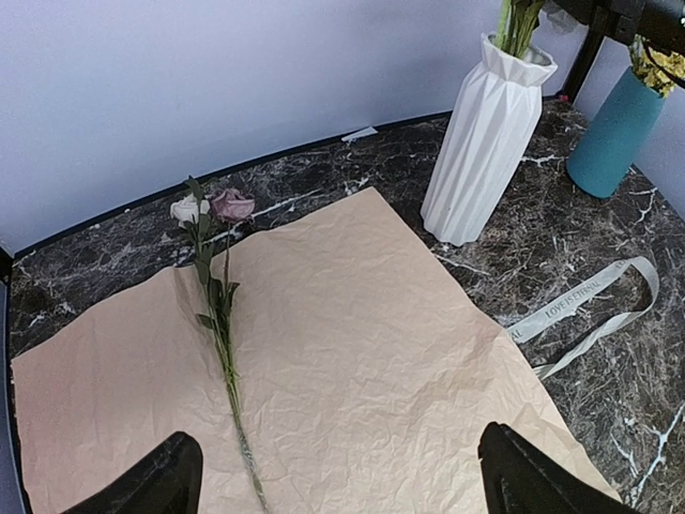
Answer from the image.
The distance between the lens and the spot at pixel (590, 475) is 0.271 m.
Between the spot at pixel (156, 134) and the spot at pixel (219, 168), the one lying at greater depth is the spot at pixel (219, 168).
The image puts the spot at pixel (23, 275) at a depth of 0.379 m.
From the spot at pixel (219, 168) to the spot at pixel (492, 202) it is 0.371 m.
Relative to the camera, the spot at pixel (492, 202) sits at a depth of 0.369 m.
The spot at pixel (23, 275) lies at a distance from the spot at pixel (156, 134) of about 0.273 m.
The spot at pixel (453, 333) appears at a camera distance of 0.364 m.
